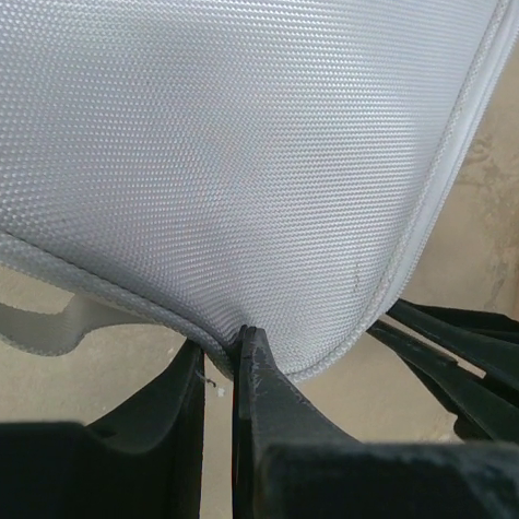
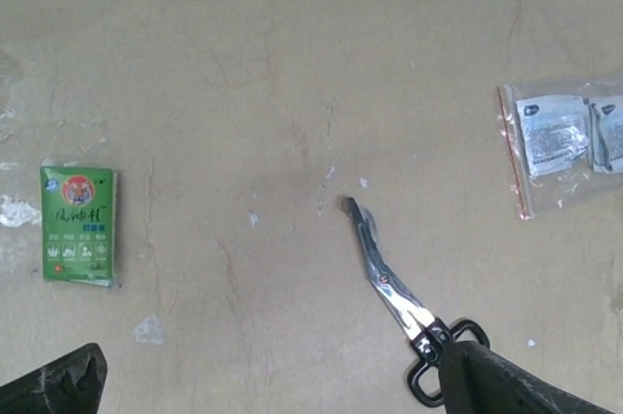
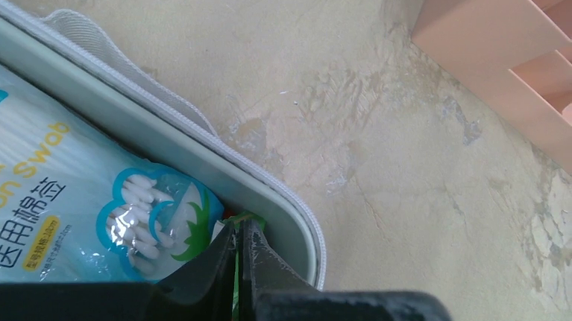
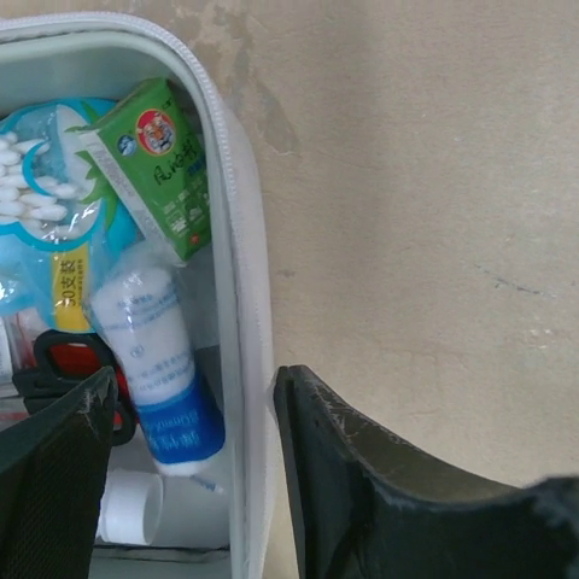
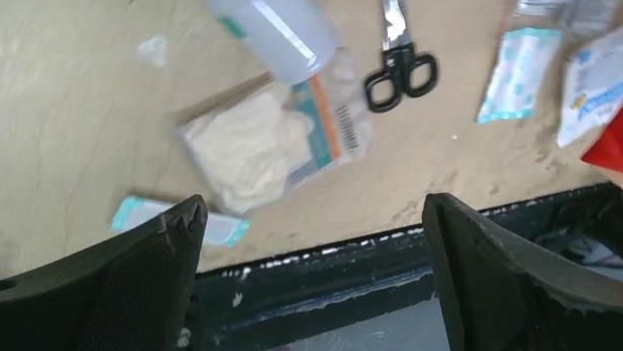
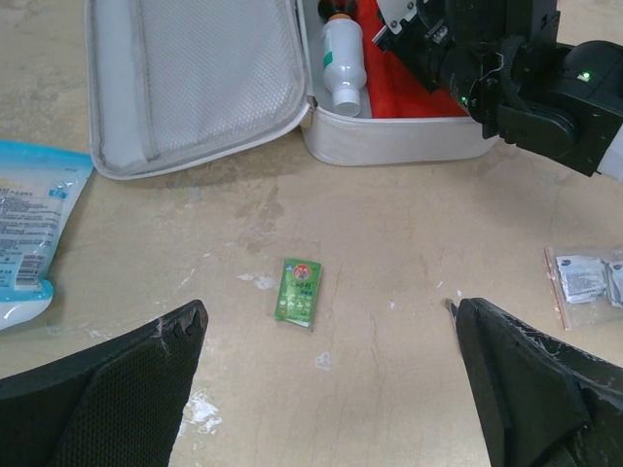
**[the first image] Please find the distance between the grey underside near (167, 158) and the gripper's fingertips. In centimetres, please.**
6.2

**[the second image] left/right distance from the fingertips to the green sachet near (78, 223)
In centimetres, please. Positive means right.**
-10.7

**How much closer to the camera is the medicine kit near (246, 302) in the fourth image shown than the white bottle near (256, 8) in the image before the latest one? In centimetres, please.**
5.4

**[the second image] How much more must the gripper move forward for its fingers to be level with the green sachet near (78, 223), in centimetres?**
11.6

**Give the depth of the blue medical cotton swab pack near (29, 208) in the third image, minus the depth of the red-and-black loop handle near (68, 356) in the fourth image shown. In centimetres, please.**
-8.6

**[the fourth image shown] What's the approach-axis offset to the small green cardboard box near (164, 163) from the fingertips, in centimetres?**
7.0

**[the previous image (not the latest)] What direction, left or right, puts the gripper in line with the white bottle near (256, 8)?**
left

